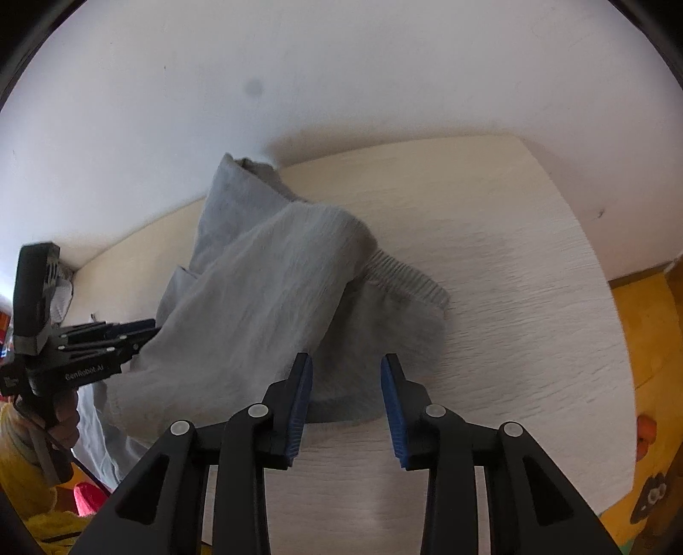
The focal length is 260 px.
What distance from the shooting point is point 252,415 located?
72mm

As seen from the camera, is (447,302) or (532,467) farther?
(447,302)

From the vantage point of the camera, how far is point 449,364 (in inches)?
6.37

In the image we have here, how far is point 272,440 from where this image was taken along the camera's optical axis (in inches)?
2.62

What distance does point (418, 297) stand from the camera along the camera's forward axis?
17.0cm

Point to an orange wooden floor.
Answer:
[645,325]

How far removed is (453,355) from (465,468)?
4.83 inches

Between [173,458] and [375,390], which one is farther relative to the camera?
[375,390]

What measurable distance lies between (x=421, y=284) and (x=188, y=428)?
0.511 ft

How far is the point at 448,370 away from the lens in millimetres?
160

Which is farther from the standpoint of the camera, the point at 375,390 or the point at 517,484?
the point at 375,390

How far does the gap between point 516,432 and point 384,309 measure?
0.383ft

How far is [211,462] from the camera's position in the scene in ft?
0.209

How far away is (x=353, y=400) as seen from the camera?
156mm

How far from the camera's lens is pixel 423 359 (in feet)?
0.526

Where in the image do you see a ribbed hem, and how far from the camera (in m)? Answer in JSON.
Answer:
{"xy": [406, 278], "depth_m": 0.174}

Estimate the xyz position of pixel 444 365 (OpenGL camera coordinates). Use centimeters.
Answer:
(6.9, -5.0, -16.2)

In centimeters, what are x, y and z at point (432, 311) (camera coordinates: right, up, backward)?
(6.0, -1.4, -16.7)
